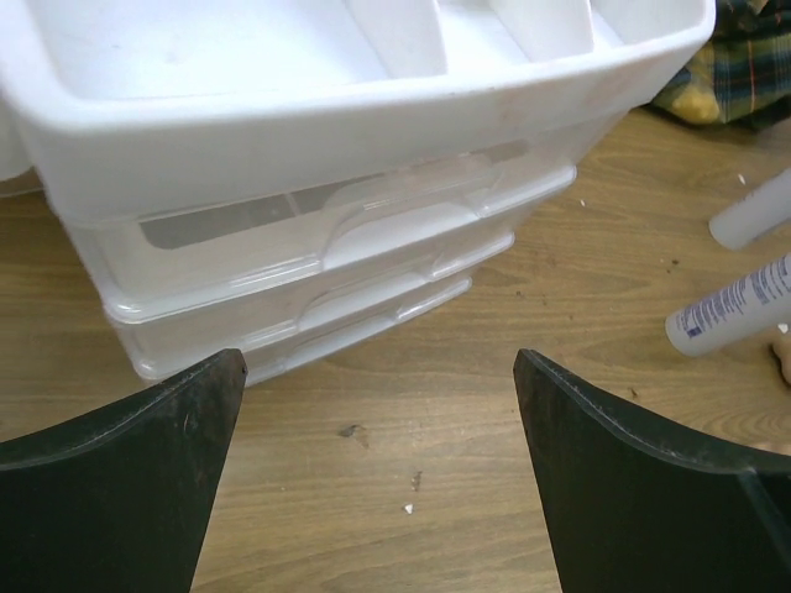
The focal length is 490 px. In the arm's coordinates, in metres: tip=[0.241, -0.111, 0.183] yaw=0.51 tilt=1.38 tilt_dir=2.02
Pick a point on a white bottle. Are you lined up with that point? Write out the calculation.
White bottle: at (757, 303)
Where the gripper would land if lowered vertically: (298, 460)
Gap right in the picture ≈ 0.314 m
Gap up in the picture ≈ 0.114 m
Picture right, in the arm's axes = (cos(yaw), sin(yaw)) = (cos(0.51), sin(0.51)) = (0.873, 0.488)
Picture up, in the arm's axes = (-sin(yaw), cos(yaw)) = (-0.488, 0.873)
Move = gap right × picture right + gap up × picture up = 0.314 × (0.873, 0.488) + 0.114 × (-0.488, 0.873) = (0.218, 0.253) m
Target = tip + move = (0.241, -0.111) + (0.218, 0.253) = (0.459, 0.142) m
Length of the move = √(0.218² + 0.253²) = 0.334 m
Lined up (within 0.02 m)? 0.334 ≥ 0.02, so no
